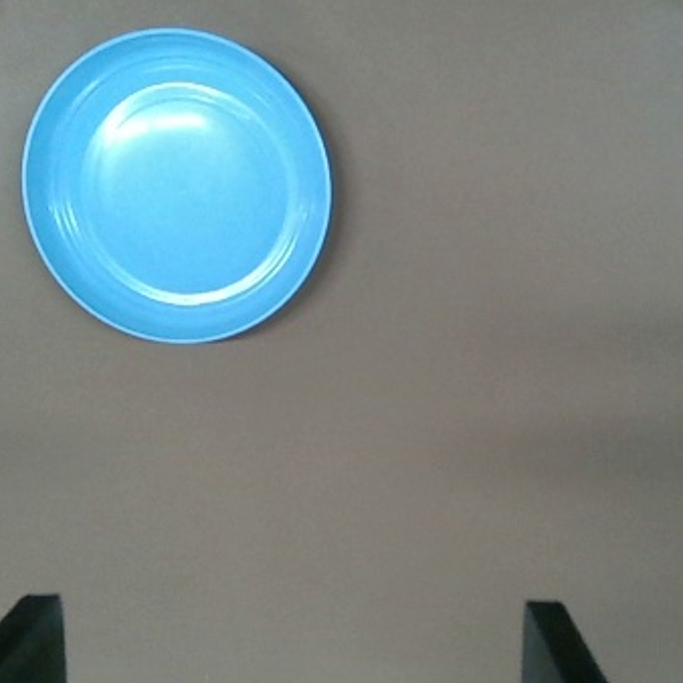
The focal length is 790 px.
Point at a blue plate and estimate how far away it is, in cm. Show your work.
Pixel: (174, 154)
Edges: (176, 29), (176, 342)
Size in the image = 342 - 29 = 313 px
Physical size: about 20.1 cm
Depth = focal length * physical size / size in the image = 790 * 20.1 / 313 = 50.7 cm
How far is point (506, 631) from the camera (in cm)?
58.3
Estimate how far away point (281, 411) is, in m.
0.553
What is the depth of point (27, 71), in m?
0.511
